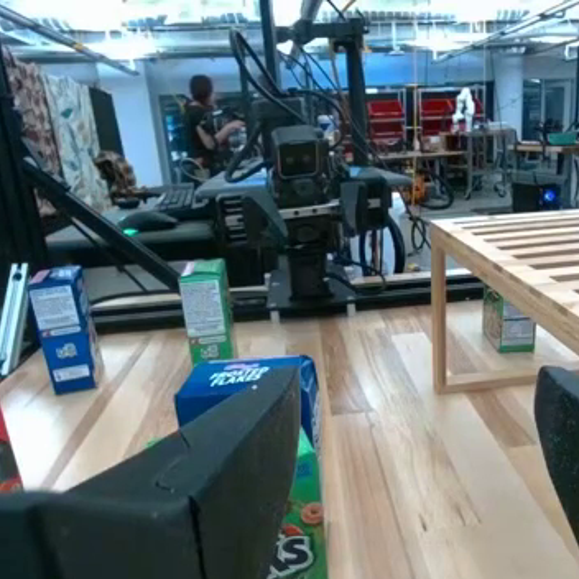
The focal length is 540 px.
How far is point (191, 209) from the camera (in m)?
1.071
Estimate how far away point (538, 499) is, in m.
0.371
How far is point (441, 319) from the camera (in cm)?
50.8
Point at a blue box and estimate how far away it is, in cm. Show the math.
Pixel: (63, 321)
Edge pixels: (51, 268), (80, 388)
Apparent size = √((80 - 51)² + (388 - 268)²) = 123 px
Real size ≈ 13.0 cm
Distance from the camera = focal length × real size / apparent size = 540 × 13.0 / 123 = 57.1 cm
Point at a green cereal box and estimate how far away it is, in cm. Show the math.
Pixel: (203, 282)
Edge pixels: (184, 313), (230, 307)
Apparent size = √((230 - 184)² + (313 - 307)²) = 46 px
Real size ≈ 4.6 cm
Distance from the camera = focal length × real size / apparent size = 540 × 4.6 / 46 = 54.0 cm
